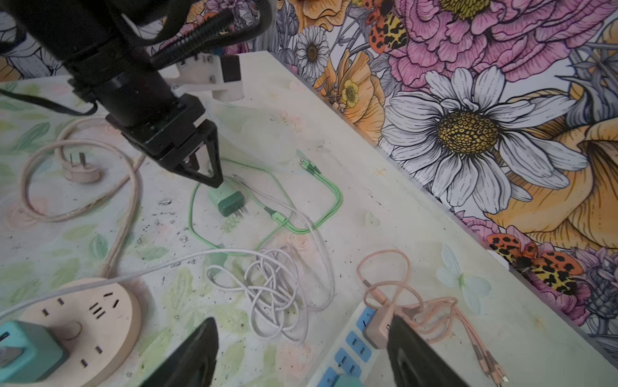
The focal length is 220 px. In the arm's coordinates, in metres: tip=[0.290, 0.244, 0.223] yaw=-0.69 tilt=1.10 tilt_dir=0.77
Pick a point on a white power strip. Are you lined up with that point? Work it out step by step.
White power strip: pixel (351, 356)
Spot straight below the gripper: (261, 355)
Offset right in the image: about 0.105 m
Offset up in the image: about -0.002 m
Image right, in the arm's axes = (cos(yaw), sin(yaw)) = (cos(-0.69), sin(-0.69)) = (0.771, -0.637)
Image up, in the arm's axes = (-sin(yaw), cos(yaw)) = (0.637, 0.771)
Move = offset right * image right + offset up * image up = 0.105 * (0.771, -0.637) + (-0.002) * (0.637, 0.771) = (0.080, -0.068) m
Goal = tip + move = (0.290, 0.244) + (0.080, -0.068) = (0.370, 0.176) m
Length of the move = sqrt(0.080^2 + (-0.068)^2) = 0.105 m
Lined up (within 0.02 m)? 0.105 >= 0.02, so no
